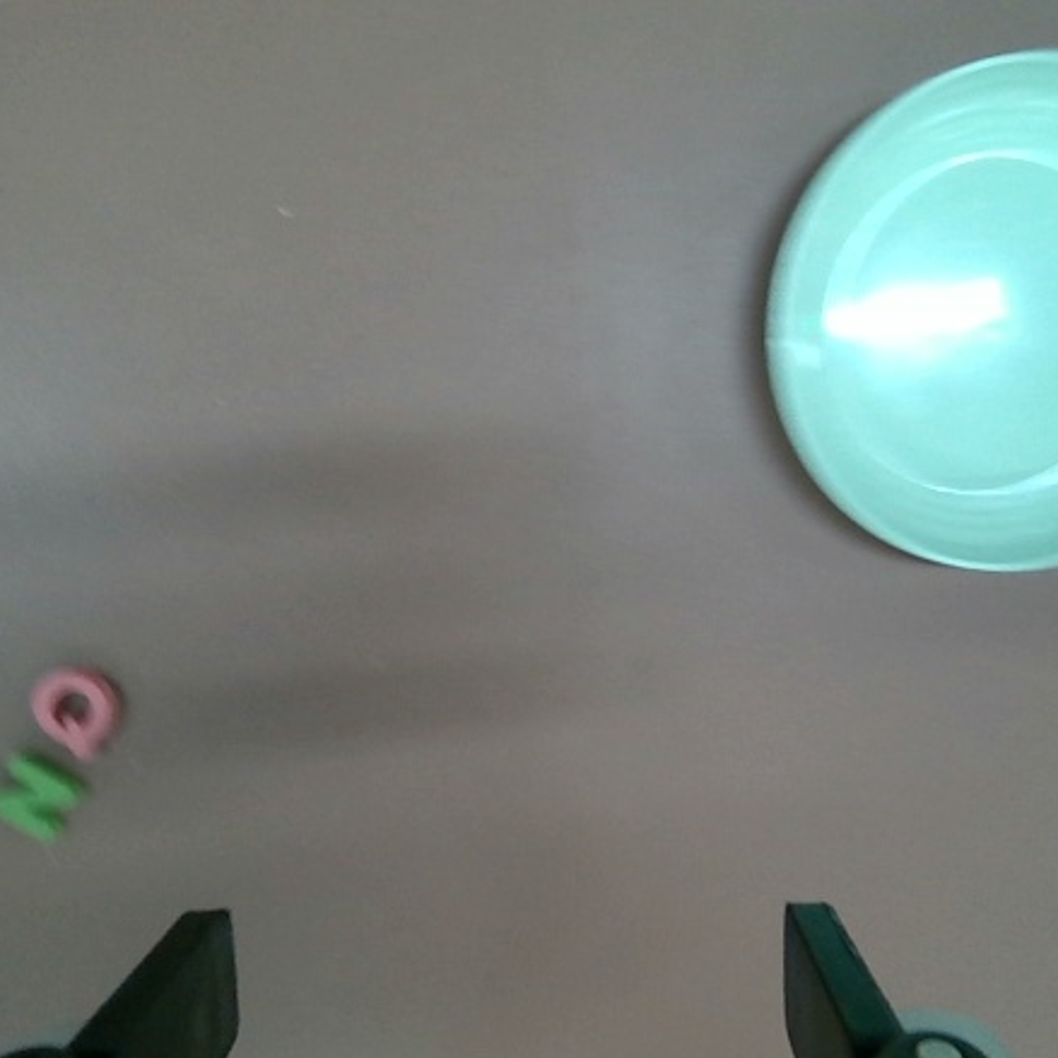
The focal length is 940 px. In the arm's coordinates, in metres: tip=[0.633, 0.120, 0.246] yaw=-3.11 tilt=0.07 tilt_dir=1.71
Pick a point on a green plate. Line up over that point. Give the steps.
Green plate: pixel (1027, 309)
Where the gripper would land: (537, 616)
Gap right in the picture ≈ 0.205 m
Gap up in the picture ≈ 0.128 m
Picture right, in the arm's axes = (cos(yaw), sin(yaw)) = (cos(-3.11), sin(-3.11)) = (-1.000, -0.032)
Picture up, in the arm's axes = (-sin(yaw), cos(yaw)) = (0.032, -1.000)
Move = gap right * picture right + gap up * picture up = 0.205 * (-1.000, -0.032) + 0.128 * (0.032, -1.000) = (-0.201, -0.135) m
New position = tip + move = (0.633, 0.120) + (-0.201, -0.135) = (0.432, -0.015) m
Length of the move = sqrt((-0.201)^2 + (-0.135)^2) = 0.242 m
Lined up already (within 0.02 m)? 0.242 >= 0.02, so no
